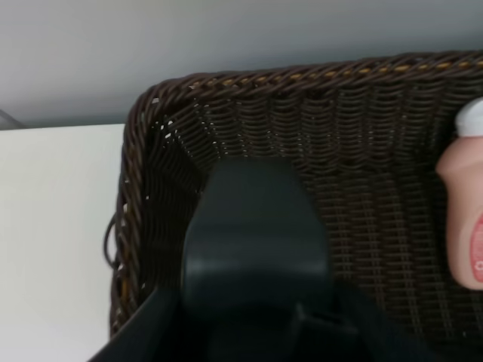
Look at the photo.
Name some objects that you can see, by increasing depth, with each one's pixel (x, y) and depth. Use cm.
- pink plastic bottle: [460, 167], 26.0 cm
- brown wicker basket: [366, 139], 31.4 cm

